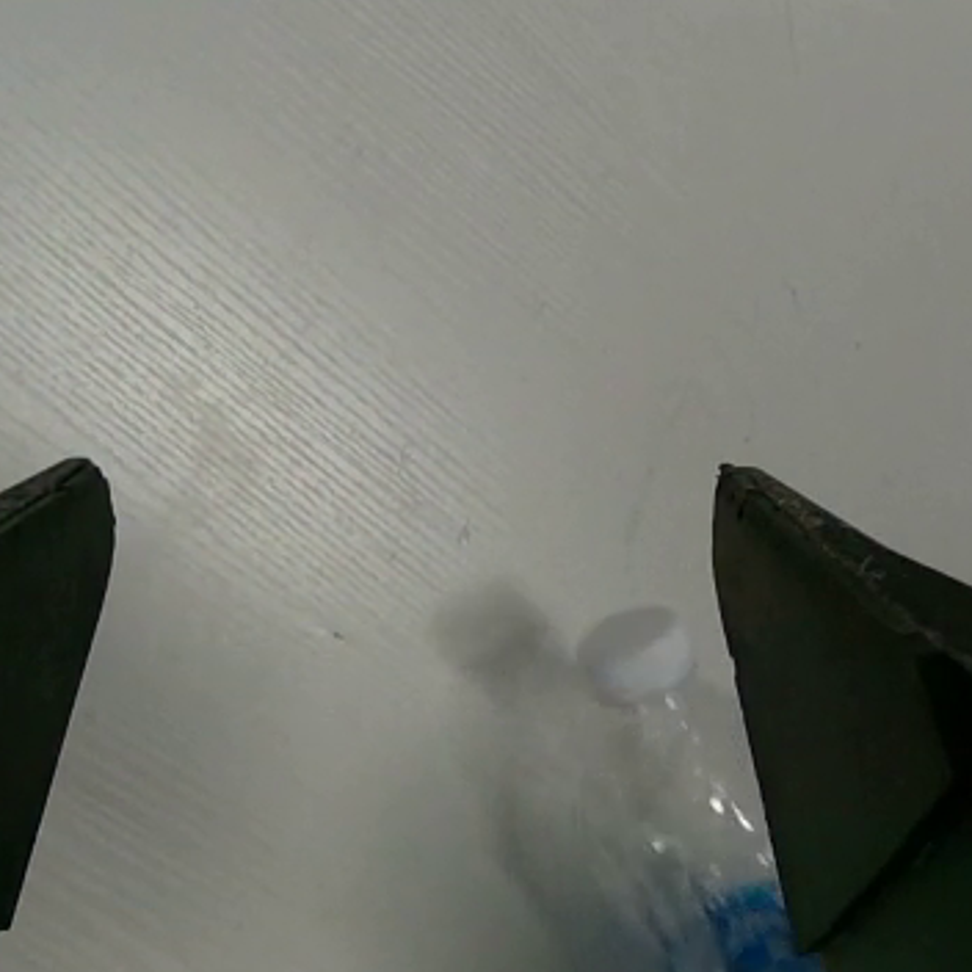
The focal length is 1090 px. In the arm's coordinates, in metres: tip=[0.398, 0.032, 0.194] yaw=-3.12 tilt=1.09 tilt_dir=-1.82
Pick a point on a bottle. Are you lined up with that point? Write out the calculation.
Bottle: at (677, 777)
Where the gripper would land if it went straight down: (141, 500)
Gap right in the picture: about 0.188 m
Gap up in the picture: about -0.094 m
Picture right, in the arm's axes = (cos(yaw), sin(yaw)) = (cos(-3.12), sin(-3.12)) = (-1.000, -0.022)
Picture up, in the arm's axes = (-sin(yaw), cos(yaw)) = (0.022, -1.000)
Move = gap right * picture right + gap up * picture up = 0.188 * (-1.000, -0.022) + (-0.094) * (0.022, -1.000) = (-0.190, 0.090) m
Goal = tip + move = (0.398, 0.032) + (-0.190, 0.090) = (0.208, 0.122) m
Distance to move = sqrt((-0.190)^2 + 0.090^2) = 0.210 m
Lined up (within 0.02 m)? 0.210 >= 0.02, so no
